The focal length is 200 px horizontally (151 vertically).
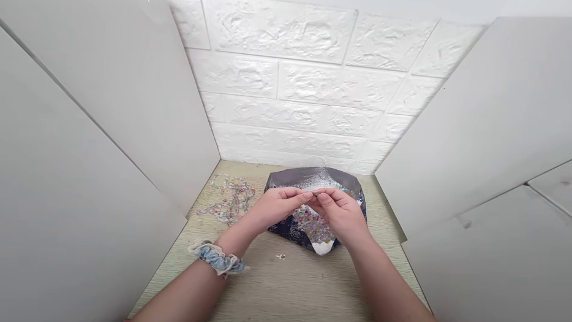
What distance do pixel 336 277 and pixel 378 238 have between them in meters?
0.13

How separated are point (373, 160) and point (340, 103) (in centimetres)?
19.3

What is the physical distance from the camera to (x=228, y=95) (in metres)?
0.38

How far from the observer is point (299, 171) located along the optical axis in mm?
425

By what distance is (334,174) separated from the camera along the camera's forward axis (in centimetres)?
43.6

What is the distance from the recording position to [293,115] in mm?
398

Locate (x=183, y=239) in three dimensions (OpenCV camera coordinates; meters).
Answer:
(-0.172, 0.174, 0.307)

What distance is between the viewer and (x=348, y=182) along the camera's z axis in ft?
1.48

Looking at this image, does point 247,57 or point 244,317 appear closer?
point 244,317

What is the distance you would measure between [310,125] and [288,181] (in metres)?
0.16

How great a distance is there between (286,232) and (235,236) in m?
0.12

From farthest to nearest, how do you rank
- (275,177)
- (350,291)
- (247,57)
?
(275,177), (247,57), (350,291)

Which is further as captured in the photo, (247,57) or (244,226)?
(247,57)

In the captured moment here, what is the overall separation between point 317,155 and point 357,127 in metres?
0.12

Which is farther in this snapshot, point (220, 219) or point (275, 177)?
point (275, 177)

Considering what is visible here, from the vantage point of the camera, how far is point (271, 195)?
267 millimetres

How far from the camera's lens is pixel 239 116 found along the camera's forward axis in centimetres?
41.3

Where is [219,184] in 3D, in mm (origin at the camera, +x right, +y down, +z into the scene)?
(-145, 70, 429)

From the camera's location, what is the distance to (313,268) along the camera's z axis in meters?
0.28

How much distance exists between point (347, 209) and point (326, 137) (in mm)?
227

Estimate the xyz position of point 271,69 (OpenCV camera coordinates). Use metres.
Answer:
(-0.021, -0.186, 0.341)

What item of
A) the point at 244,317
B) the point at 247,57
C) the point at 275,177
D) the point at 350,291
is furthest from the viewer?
the point at 275,177

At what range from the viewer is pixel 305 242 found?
0.29m
